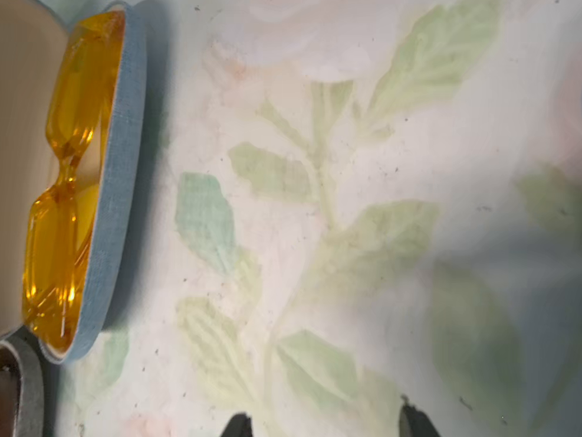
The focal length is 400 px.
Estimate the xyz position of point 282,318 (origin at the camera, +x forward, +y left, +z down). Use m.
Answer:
(0.161, 0.003, 0.037)

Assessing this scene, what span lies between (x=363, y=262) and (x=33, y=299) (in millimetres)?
161

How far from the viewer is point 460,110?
0.431ft

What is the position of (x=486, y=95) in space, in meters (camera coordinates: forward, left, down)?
(0.127, -0.066, -0.038)

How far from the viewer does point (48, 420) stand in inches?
9.00

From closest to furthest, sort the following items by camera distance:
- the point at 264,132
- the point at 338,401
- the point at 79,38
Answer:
the point at 338,401
the point at 264,132
the point at 79,38

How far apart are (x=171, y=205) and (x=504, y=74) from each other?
0.503 feet

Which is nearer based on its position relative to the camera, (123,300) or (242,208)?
(242,208)

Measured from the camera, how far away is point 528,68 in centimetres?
12.1

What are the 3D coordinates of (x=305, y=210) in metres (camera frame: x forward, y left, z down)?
(0.160, -0.007, -0.003)

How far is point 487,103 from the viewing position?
127 millimetres

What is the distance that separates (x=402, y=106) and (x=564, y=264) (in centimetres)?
7.1

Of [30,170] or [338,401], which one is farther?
[30,170]

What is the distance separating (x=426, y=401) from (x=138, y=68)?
0.175 m

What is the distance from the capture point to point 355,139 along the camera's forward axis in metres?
0.151

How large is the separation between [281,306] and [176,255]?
0.205 ft

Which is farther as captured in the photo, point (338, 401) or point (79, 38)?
point (79, 38)

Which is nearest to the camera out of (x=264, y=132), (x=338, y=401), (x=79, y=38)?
(x=338, y=401)

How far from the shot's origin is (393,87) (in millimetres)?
145

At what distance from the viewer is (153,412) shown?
191mm

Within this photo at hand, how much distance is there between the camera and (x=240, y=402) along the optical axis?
16.7 cm

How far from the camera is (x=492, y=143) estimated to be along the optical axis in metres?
0.125

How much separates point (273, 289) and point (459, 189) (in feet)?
0.265
